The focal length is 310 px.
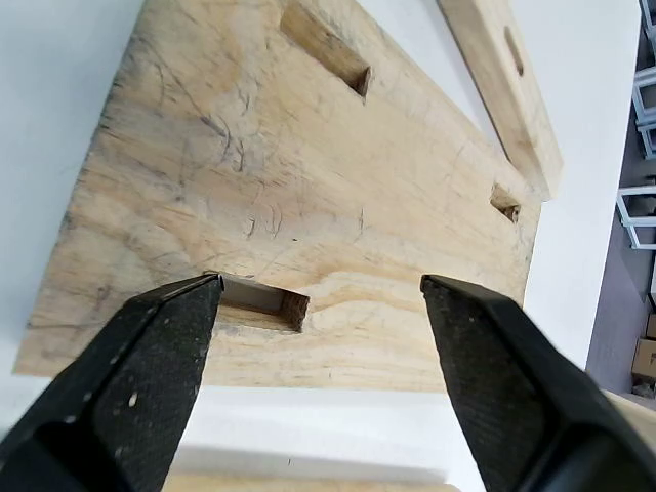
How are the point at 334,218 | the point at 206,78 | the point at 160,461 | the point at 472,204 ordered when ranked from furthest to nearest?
the point at 472,204
the point at 334,218
the point at 206,78
the point at 160,461

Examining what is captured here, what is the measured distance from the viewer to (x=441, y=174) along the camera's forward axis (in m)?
0.150

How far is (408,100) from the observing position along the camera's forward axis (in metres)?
0.135

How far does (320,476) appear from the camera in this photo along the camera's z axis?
0.139 metres

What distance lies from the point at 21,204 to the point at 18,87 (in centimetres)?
3.0

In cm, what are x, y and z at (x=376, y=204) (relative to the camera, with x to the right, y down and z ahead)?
(2.1, -2.5, 12.8)

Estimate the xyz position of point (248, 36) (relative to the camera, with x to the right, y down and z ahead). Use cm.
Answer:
(-2.3, -7.0, 9.5)

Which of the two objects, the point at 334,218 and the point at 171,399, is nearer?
the point at 171,399

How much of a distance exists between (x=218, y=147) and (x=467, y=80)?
166 mm

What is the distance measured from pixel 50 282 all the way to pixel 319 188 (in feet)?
0.266

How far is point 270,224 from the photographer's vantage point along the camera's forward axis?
10.4 centimetres

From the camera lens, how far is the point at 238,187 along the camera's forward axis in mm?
97

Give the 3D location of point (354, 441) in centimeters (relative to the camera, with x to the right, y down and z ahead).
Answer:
(1.4, 8.2, 14.6)

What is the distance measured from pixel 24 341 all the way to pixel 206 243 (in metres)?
0.049

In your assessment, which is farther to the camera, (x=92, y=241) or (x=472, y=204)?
(x=472, y=204)

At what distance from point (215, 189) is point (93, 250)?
0.035m

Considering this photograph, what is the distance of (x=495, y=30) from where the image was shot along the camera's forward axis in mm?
169

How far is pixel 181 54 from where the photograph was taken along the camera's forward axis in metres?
0.086

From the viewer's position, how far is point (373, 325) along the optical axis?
13.3cm

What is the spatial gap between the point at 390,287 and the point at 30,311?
0.388ft

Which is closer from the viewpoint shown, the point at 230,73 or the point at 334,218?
the point at 230,73

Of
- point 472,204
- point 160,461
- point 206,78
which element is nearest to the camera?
point 160,461

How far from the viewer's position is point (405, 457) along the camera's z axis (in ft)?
0.559
